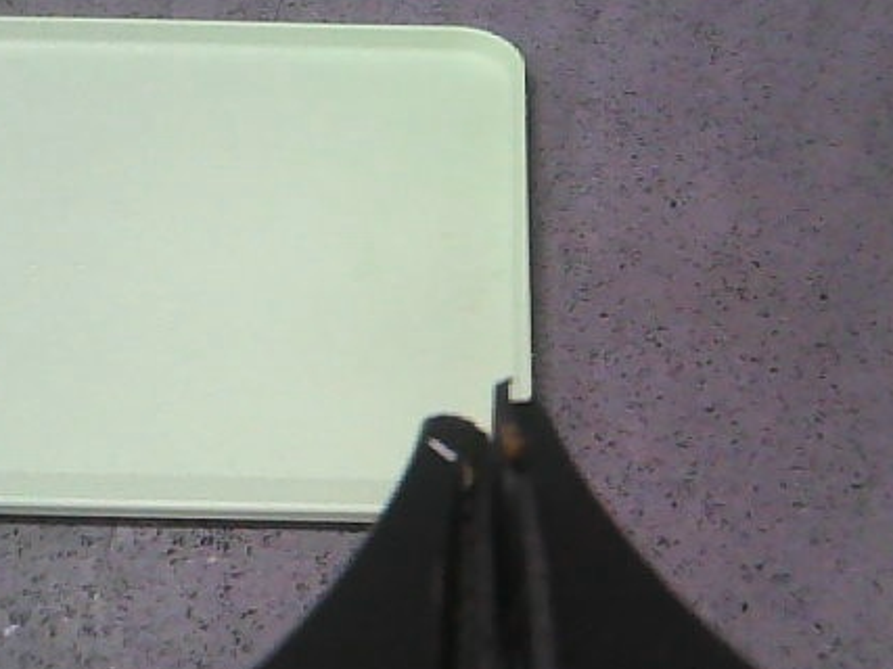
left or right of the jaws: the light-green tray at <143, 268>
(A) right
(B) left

B

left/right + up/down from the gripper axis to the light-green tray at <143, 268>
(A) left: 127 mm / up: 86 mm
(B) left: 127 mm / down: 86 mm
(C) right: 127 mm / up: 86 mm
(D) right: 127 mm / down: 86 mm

B

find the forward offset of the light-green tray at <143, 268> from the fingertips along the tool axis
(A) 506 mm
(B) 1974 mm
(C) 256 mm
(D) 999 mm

C

